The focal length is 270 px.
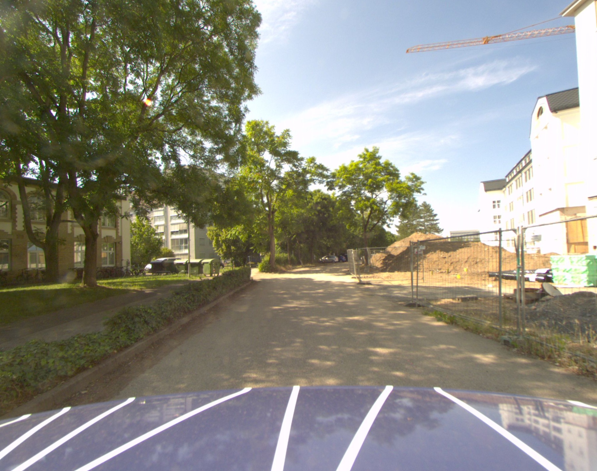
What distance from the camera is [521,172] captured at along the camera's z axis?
182 feet

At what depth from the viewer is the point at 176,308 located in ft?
21.2

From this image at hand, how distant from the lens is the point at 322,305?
9497 millimetres

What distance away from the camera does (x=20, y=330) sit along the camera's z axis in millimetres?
6311

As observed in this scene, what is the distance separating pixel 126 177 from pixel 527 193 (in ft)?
224

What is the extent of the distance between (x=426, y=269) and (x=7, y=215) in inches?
1326

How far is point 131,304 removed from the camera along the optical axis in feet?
30.1

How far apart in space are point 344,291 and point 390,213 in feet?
40.0

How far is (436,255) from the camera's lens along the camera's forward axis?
2199 cm

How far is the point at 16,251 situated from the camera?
19.3 metres

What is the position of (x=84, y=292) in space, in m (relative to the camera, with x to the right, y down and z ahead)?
(-9.10, 2.44, 11.54)

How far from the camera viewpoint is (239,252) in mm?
39685

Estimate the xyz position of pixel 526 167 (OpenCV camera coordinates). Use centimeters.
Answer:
(4299, -1266, 5269)

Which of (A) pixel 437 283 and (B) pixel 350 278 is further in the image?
(B) pixel 350 278

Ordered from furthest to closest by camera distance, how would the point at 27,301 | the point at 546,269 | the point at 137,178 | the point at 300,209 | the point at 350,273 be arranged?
the point at 300,209 > the point at 350,273 > the point at 546,269 > the point at 27,301 > the point at 137,178

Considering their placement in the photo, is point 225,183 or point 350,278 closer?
point 225,183

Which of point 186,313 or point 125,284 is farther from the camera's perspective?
point 125,284

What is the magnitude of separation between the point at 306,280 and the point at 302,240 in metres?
17.1

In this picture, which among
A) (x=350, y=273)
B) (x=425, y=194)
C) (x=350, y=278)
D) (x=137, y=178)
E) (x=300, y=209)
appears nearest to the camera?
(x=137, y=178)

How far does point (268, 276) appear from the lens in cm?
2268

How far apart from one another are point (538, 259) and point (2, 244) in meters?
34.9

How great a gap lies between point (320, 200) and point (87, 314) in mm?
31000

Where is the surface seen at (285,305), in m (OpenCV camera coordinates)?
(-0.46, 2.48, 9.57)
